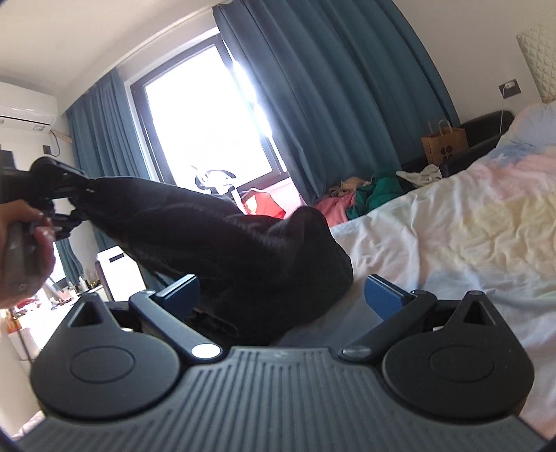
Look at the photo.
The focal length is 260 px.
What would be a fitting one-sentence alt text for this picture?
A black gripper is in front of a dark piece of fabric that stretches up to the left in a bright room.
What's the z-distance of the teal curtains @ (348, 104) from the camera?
5.3 ft
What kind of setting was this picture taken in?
It was taken indoors, in a bedroom.
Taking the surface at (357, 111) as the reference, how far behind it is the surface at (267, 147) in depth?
0.8 ft
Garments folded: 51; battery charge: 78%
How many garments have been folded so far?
51 garments
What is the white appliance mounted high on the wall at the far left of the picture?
An air conditioner
